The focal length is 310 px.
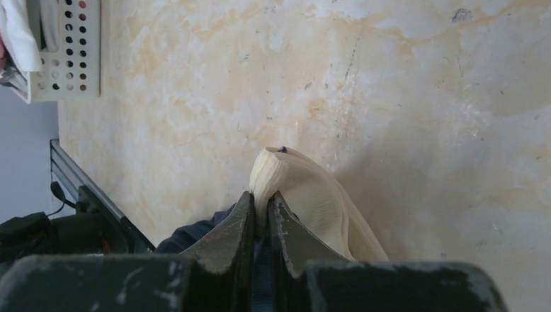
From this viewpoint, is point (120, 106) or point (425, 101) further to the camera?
point (120, 106)

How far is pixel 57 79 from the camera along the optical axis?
379 mm

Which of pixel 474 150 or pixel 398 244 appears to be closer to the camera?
pixel 474 150

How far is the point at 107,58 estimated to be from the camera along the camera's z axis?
397 millimetres

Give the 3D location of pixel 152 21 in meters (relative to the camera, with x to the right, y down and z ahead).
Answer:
(-0.126, -0.138, 0.310)

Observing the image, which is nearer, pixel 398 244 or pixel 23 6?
pixel 398 244

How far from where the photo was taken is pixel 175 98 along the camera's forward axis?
0.295 meters

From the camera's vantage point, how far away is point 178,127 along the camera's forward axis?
0.978ft

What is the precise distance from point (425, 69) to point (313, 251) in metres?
0.112

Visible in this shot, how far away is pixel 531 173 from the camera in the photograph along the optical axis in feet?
0.406

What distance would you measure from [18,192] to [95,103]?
1.183 ft

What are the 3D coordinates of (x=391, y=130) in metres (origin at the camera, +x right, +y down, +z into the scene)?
(0.060, -0.013, 0.160)

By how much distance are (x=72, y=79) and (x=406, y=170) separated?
0.422 m

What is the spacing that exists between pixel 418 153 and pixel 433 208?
0.028 m

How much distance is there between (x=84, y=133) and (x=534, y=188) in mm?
558

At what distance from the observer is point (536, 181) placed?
12.3 cm

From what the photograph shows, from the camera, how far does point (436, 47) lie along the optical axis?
0.464ft

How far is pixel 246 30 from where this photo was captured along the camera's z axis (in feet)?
0.729

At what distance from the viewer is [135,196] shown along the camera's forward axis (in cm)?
38.4

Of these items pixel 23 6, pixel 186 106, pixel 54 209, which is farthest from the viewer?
pixel 54 209

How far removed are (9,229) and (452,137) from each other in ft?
1.503

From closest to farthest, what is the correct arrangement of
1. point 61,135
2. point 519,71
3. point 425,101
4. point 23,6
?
point 519,71 → point 425,101 → point 23,6 → point 61,135

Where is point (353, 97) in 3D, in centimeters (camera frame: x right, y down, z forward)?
(4.4, -3.3, 17.2)
